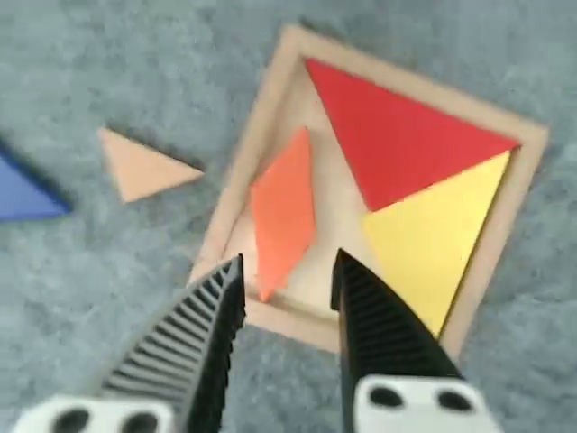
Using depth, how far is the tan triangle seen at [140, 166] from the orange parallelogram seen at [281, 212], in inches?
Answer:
Roughly 2.4 inches.
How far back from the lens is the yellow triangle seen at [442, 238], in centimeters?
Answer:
17.9 centimeters.
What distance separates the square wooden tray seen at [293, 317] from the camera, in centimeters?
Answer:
18.1 centimeters, roughly.
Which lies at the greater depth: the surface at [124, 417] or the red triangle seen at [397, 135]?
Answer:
The red triangle seen at [397, 135].
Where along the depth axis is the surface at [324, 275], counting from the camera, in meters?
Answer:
About 0.182 meters.
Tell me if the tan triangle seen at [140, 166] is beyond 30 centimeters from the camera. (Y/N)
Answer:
N.
